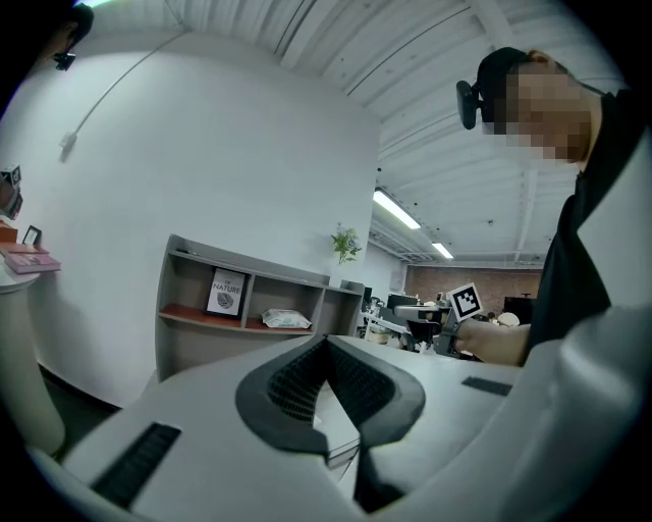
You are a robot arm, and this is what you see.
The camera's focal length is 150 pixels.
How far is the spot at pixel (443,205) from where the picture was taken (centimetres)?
218.8cm

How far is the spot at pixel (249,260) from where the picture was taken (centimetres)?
63.2cm

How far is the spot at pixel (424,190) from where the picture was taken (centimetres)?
202.9cm

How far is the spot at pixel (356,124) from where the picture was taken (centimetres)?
99.2cm

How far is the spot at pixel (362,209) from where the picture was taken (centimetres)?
100.7cm

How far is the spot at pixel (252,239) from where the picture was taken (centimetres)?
64.5cm

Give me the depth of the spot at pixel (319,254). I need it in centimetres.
83.0cm

